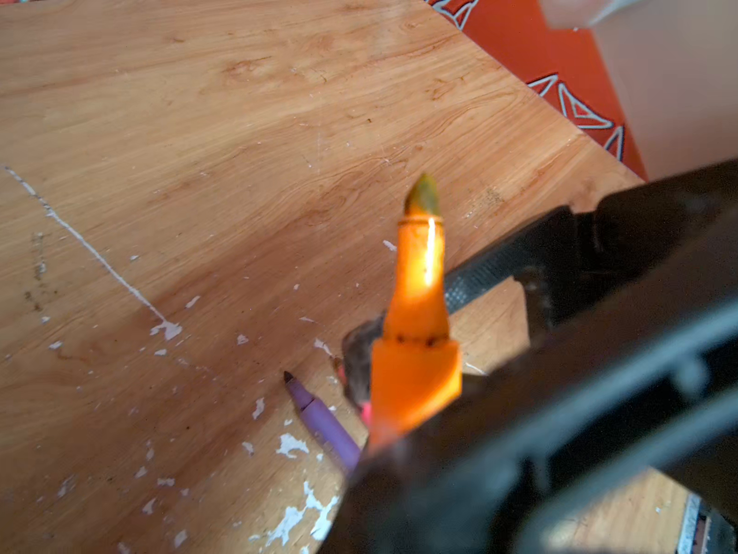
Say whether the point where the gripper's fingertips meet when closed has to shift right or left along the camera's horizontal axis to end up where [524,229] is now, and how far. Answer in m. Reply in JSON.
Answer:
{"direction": "right", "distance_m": 0.037}

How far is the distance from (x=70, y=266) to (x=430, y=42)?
0.489m

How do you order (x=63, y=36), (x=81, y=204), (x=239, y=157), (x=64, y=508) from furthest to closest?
(x=63, y=36) > (x=239, y=157) > (x=81, y=204) > (x=64, y=508)

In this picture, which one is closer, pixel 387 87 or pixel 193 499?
pixel 193 499

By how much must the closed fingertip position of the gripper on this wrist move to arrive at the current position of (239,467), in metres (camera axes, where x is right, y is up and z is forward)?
(-0.085, -0.056, 0.100)

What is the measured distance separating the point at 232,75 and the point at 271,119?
7.0 centimetres

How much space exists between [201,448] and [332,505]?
8.2cm

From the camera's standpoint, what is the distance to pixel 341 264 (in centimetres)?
26.4

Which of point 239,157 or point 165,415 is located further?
point 239,157

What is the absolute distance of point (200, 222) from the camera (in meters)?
0.260

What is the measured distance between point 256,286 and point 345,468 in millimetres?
134

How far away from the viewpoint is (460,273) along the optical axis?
8.6 centimetres

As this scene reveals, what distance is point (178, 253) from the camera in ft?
0.810

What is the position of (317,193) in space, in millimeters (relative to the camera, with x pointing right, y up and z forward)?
(-46, 73, 292)

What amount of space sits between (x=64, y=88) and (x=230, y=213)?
183mm

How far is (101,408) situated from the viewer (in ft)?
0.655

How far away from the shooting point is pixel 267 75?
0.352 meters

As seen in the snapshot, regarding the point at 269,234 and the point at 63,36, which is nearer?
the point at 269,234

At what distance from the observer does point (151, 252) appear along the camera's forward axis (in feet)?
0.801

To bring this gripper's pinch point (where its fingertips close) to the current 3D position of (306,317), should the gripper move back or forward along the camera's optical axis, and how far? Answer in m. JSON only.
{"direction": "forward", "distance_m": 0.145}

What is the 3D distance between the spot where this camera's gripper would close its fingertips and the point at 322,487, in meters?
0.026

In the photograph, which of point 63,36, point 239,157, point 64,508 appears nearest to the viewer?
point 64,508

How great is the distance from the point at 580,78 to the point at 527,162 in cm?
24.2

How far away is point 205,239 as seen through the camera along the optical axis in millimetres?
255

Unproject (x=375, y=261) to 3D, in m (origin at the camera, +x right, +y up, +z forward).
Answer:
(0.007, 0.013, 0.270)

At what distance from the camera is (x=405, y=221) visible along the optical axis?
0.077 meters

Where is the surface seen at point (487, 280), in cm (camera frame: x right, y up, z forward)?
(3.5, -0.1, 8.7)
